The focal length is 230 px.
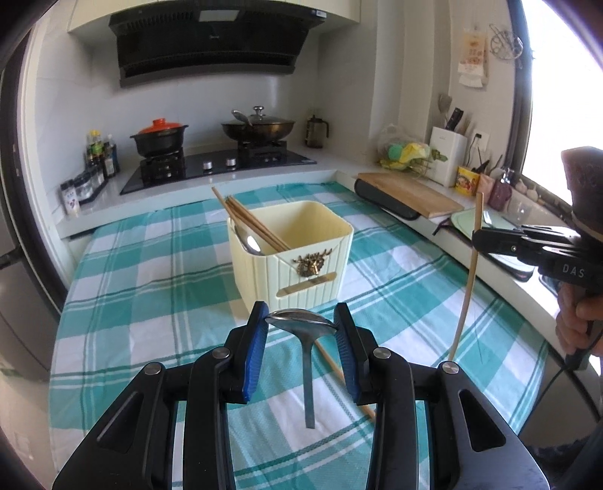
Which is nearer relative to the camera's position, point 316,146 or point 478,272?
point 478,272

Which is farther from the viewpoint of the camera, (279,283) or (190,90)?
(190,90)

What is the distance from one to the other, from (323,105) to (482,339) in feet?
4.206

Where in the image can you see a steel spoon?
(306,362)

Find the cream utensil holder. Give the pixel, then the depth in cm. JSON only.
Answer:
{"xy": [302, 260], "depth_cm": 29.0}

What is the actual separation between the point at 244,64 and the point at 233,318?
1131 millimetres

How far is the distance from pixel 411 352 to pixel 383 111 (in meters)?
0.996

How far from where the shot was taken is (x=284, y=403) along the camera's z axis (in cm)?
23.1

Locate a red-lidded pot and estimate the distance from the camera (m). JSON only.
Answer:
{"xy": [160, 138], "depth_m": 0.675}

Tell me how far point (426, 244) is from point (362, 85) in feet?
2.608

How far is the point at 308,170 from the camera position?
80.9cm

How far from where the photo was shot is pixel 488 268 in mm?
390

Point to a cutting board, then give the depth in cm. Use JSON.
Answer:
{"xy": [411, 194], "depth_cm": 61.6}

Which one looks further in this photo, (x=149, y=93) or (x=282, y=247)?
(x=149, y=93)

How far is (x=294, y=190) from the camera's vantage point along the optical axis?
76.0 centimetres

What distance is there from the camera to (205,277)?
40.3 centimetres

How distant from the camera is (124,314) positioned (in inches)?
11.95

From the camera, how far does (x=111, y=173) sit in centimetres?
77.7

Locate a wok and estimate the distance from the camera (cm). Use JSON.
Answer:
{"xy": [258, 128], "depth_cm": 78.7}

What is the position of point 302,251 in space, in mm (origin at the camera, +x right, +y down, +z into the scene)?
(3, 2, 283)

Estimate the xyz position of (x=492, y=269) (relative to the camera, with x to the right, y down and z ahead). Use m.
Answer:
(0.422, 0.043, 0.380)

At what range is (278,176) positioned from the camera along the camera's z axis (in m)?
0.750
